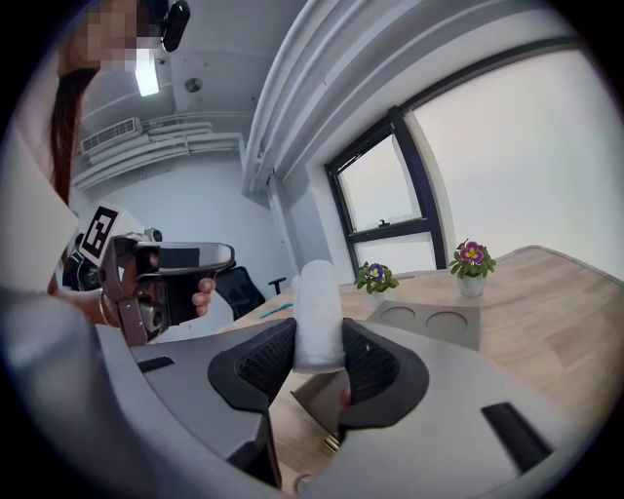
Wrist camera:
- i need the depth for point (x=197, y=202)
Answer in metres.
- about 1.664 m
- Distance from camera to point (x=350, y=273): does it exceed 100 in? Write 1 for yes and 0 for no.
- 0
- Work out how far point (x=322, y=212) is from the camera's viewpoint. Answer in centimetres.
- about 147.5 cm
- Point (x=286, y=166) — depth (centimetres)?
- about 170.1 cm
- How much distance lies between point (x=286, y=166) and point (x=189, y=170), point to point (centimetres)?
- about 148.1 cm
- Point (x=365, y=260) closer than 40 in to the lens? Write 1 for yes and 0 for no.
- 0
